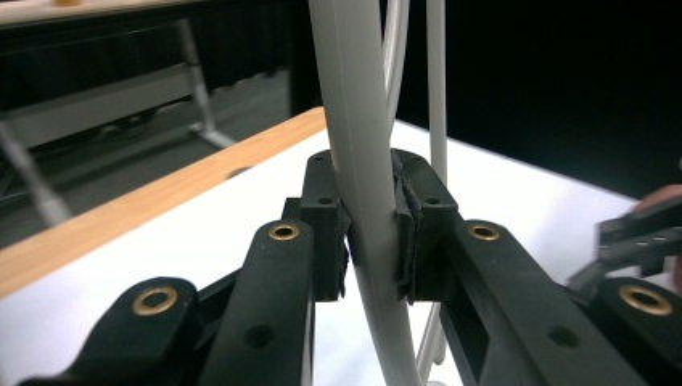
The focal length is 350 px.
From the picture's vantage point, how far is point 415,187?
9.1cm

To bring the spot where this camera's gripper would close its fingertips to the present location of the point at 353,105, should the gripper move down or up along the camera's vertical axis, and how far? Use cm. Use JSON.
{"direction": "up", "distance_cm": 2.1}

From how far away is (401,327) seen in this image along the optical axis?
0.10 m

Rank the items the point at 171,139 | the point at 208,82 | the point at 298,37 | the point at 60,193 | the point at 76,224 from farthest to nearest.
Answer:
the point at 208,82
the point at 171,139
the point at 60,193
the point at 298,37
the point at 76,224

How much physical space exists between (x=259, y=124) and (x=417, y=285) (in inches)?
79.45

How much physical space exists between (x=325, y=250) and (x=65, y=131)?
1767 millimetres

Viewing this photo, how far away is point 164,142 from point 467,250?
2.05 m

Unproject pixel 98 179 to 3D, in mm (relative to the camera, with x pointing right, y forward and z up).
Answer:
(-1103, 1577, 64)

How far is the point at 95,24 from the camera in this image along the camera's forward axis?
0.94 meters

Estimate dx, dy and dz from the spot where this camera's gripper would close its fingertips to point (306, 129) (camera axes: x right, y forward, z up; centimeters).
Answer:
(-6.9, 48.6, 11.1)

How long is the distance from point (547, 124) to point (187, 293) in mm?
655

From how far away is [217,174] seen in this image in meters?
0.48

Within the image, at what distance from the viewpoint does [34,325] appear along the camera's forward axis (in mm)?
282

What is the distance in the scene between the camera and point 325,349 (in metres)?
0.27

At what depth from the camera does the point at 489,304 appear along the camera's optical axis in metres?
0.06

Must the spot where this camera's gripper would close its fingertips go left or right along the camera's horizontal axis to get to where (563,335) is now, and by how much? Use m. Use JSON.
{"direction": "right", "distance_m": 0.025}

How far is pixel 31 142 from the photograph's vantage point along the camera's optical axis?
134.1cm

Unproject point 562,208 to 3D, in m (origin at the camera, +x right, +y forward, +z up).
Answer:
(0.259, 0.406, -0.017)

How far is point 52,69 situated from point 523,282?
183.3 cm

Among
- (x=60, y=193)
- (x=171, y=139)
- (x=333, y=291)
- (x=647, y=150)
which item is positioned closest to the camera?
(x=333, y=291)

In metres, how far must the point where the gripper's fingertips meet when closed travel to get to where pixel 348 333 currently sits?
0.20

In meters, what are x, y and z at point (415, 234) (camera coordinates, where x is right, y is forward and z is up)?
(0.018, 0.086, -0.010)

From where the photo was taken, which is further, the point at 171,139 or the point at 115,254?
the point at 171,139

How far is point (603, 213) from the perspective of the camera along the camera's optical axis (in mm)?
400

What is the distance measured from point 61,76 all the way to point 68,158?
0.47m

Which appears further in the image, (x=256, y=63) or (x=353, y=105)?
(x=256, y=63)
